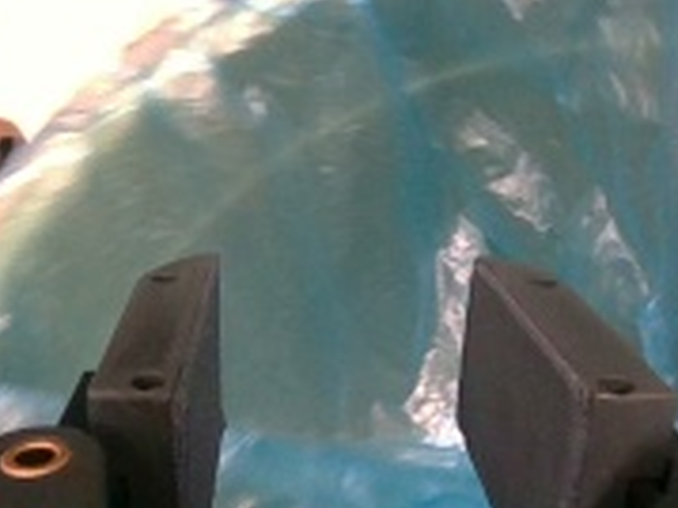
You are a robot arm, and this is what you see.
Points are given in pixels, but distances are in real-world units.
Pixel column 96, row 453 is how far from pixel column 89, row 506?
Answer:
8mm.
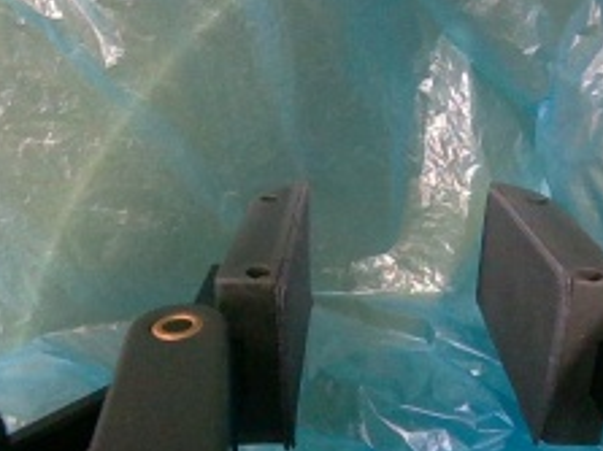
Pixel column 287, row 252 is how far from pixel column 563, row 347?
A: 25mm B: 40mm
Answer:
B
